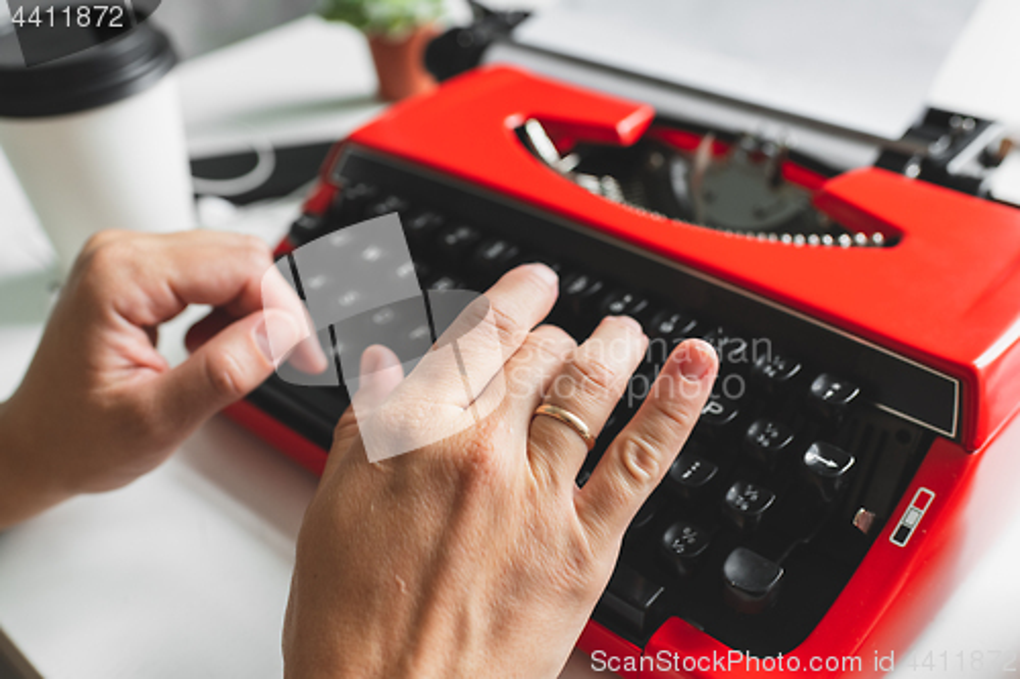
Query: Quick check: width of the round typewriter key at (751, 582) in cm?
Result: about 1.7 cm
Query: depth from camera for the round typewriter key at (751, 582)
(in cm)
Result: about 33.9 cm
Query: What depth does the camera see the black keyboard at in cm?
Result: about 35.8 cm
